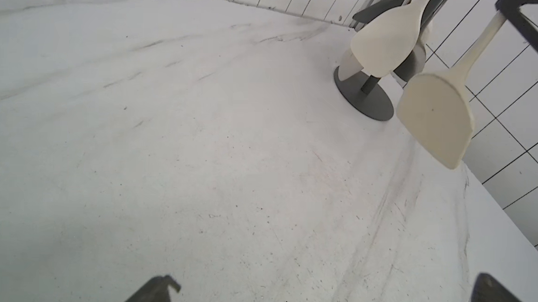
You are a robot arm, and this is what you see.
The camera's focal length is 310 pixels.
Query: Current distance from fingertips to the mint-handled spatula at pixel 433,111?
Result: My estimate: 11.2 inches.
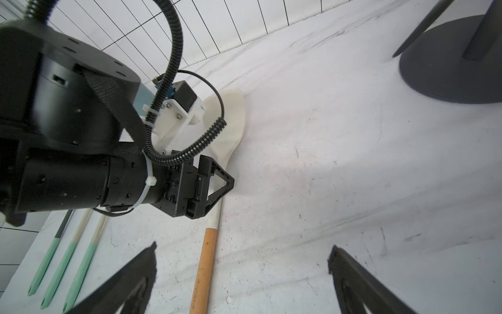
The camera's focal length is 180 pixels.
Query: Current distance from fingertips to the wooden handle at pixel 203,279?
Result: My estimate: 6.8 inches.
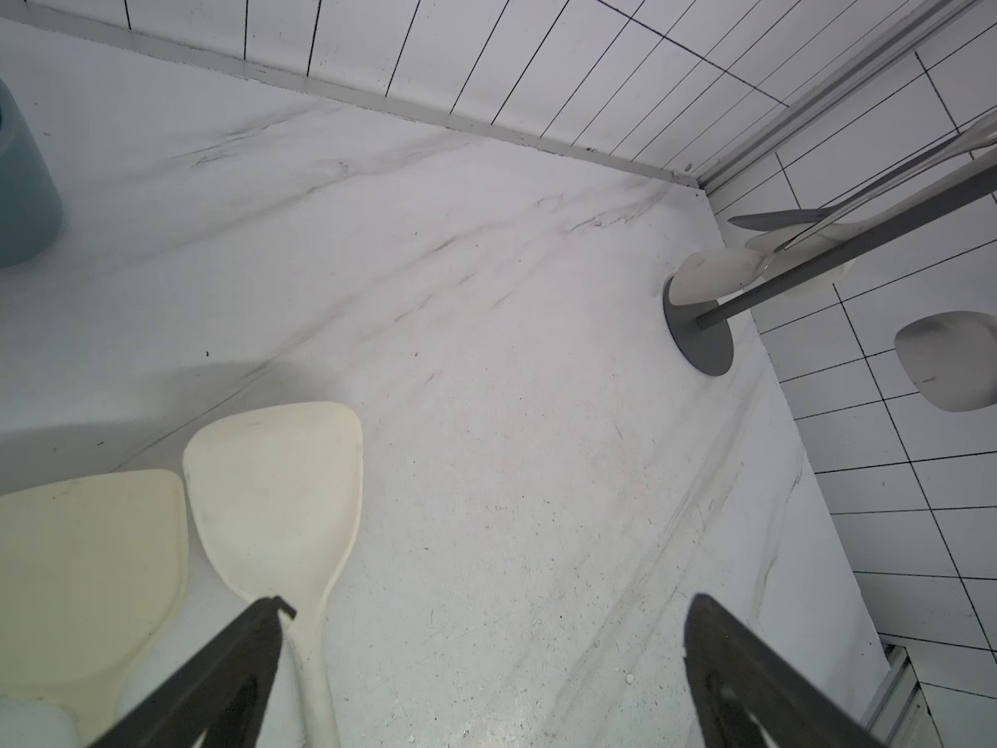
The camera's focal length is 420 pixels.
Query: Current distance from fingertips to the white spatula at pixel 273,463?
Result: My estimate: 6.7 inches.
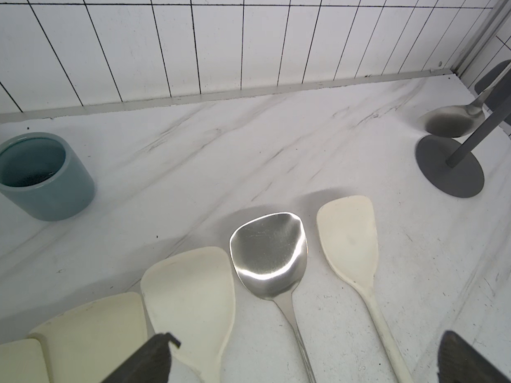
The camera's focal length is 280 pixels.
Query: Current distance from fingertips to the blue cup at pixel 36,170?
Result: My estimate: 15.6 inches.
